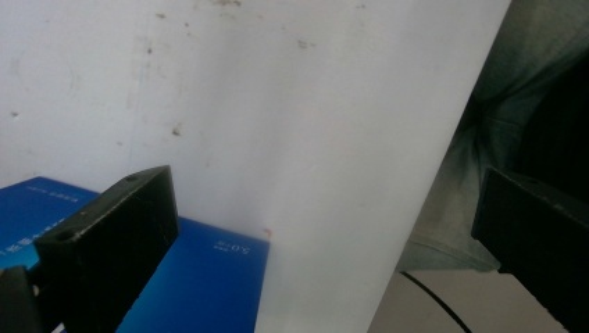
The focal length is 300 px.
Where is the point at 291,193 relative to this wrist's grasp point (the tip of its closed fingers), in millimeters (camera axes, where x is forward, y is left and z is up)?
(193, 13, -20)

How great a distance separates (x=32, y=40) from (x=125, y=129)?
107mm

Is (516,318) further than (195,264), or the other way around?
(516,318)

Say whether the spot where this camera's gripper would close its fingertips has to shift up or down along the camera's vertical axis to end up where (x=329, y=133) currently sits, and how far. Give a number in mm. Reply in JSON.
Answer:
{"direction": "up", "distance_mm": 39}

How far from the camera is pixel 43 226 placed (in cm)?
23.5

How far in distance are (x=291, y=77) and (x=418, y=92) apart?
11.9 centimetres

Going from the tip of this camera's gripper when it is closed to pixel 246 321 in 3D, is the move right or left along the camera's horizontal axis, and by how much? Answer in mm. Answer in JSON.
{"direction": "left", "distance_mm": 44}

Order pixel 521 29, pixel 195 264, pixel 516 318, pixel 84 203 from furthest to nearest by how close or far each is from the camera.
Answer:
pixel 516 318, pixel 521 29, pixel 84 203, pixel 195 264

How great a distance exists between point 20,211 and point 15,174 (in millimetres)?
89

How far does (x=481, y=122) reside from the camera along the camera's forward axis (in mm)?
450

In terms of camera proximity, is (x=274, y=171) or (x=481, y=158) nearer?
(x=274, y=171)

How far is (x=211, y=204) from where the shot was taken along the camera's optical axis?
0.31 m

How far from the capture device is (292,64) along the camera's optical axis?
272 mm

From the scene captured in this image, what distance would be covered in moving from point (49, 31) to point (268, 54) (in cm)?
19.6

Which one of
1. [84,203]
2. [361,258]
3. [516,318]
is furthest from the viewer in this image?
[516,318]

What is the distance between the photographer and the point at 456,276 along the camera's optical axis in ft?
3.55

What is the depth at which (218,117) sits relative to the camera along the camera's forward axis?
0.937ft

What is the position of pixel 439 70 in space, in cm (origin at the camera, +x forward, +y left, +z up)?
(27.2, -13.1, 8.8)

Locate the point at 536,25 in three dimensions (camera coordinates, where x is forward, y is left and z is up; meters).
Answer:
(0.349, -0.283, 0.165)

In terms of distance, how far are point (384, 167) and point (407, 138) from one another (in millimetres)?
36

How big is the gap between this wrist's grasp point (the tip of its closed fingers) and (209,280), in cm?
17.0

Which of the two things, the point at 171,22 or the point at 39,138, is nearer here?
the point at 171,22

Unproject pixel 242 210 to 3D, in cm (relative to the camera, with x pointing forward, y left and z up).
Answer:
(31.2, 5.4, -4.5)

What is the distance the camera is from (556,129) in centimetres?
35.2

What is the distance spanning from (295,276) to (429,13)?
290 mm

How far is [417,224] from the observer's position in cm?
42.7

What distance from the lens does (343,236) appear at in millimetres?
319
